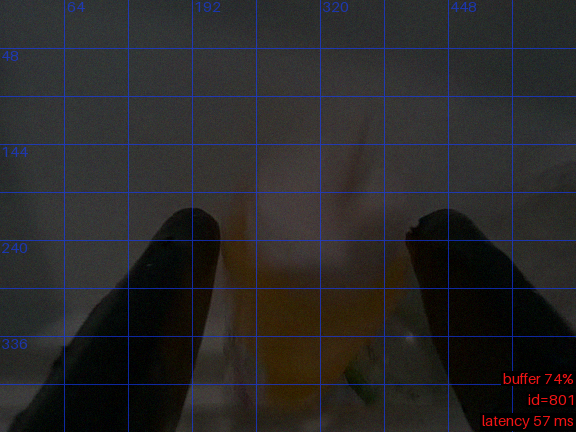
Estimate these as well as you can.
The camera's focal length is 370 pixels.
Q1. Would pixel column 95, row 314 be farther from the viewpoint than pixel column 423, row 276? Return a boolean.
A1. false

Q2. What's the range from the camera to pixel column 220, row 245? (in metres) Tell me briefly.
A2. 0.095 metres.

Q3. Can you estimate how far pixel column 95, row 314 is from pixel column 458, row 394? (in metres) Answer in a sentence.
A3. My estimate is 0.073 metres.

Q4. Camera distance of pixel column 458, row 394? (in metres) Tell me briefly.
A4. Roughly 0.075 metres from the viewpoint.

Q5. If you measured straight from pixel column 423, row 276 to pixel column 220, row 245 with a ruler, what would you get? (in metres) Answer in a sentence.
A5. My estimate is 0.052 metres.

